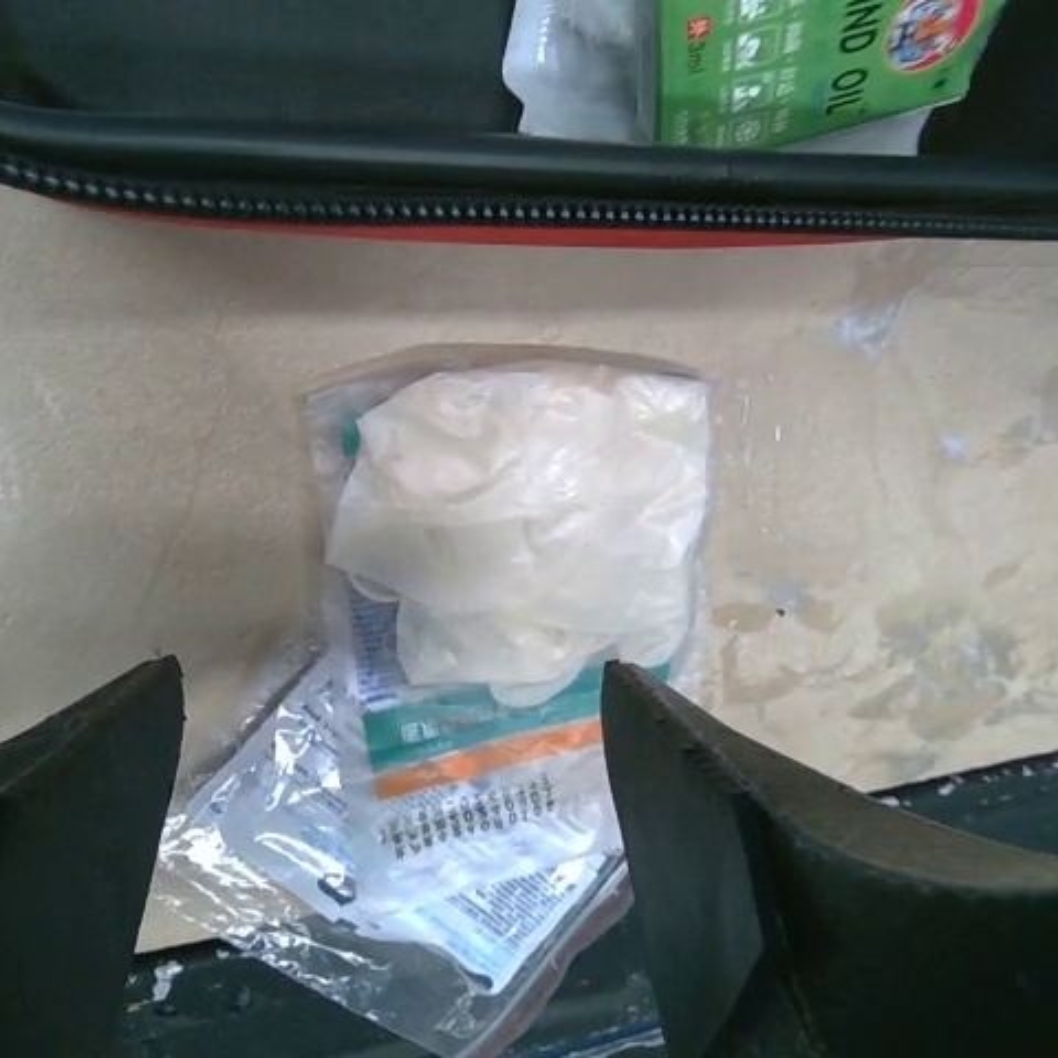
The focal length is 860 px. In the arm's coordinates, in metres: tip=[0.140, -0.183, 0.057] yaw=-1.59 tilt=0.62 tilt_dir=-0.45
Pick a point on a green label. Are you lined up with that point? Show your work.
Green label: at (759, 71)
Going straight down, the gripper lands at: (339, 591)
Offset right in the picture ≈ 0.063 m
Offset up in the picture ≈ 0.100 m
Picture right, in the arm's axes = (cos(yaw), sin(yaw)) = (cos(-1.59), sin(-1.59)) = (-0.019, -1.000)
Picture up, in the arm's axes = (-sin(yaw), cos(yaw)) = (1.000, -0.019)
Move = offset right × picture right + offset up × picture up = 0.063 × (-0.019, -1.000) + 0.100 × (1.000, -0.019) = (0.099, -0.065) m
Target = tip + move = (0.140, -0.183) + (0.099, -0.065) = (0.239, -0.248) m
Length of the move = √(0.099² + (-0.065)²) = 0.118 m
Lined up (within 0.02 m)? 0.118 ≥ 0.02, so no
